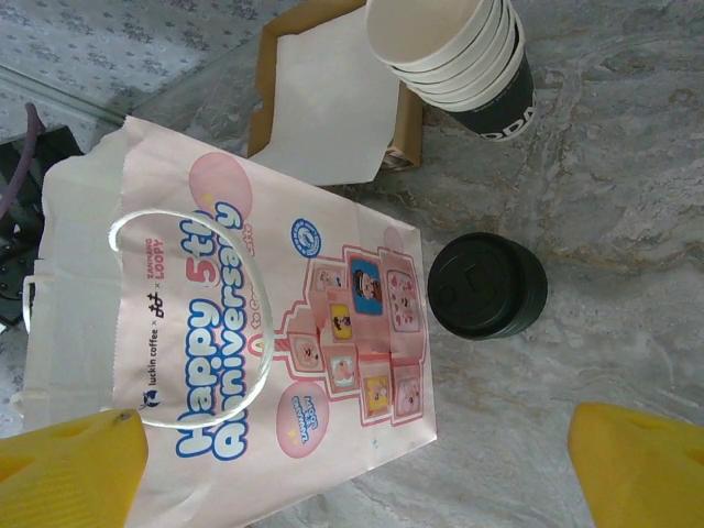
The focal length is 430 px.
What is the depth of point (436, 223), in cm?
44.0
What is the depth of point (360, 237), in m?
0.356
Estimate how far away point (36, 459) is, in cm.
6.9
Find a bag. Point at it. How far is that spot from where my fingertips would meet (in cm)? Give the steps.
Where the fingertips would meet: pixel (358, 427), depth ~ 9.3 cm
Bag: pixel (270, 358), depth ~ 25.1 cm
Forward = object depth - fingertip depth = 25.1 - 9.3 = 15.8 cm
Right of the fingertips ~ -5.0 cm
Down from the fingertips ~ 1.9 cm
Distance = sqrt(forward**2 + right**2 + down**2) = sqrt(15.8**2 + (-5.0)**2 + 1.9**2) = 16.7 cm
